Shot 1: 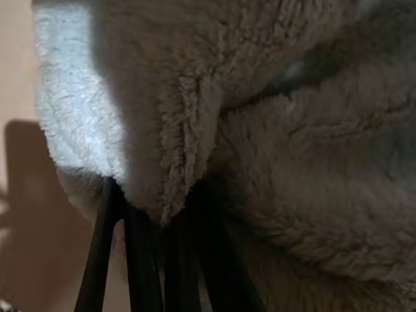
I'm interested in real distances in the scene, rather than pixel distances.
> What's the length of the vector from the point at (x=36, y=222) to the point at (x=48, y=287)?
approx. 2.9 cm
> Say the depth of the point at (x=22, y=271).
approx. 17.6 cm
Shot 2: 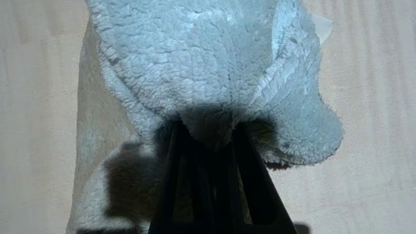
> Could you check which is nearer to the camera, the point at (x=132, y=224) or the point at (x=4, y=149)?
the point at (x=132, y=224)
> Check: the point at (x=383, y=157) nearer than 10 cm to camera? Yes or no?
no
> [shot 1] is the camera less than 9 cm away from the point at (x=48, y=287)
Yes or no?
no
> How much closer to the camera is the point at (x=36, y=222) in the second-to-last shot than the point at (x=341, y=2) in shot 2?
3.8 cm
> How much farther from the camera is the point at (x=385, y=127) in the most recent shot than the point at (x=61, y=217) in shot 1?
3.4 cm
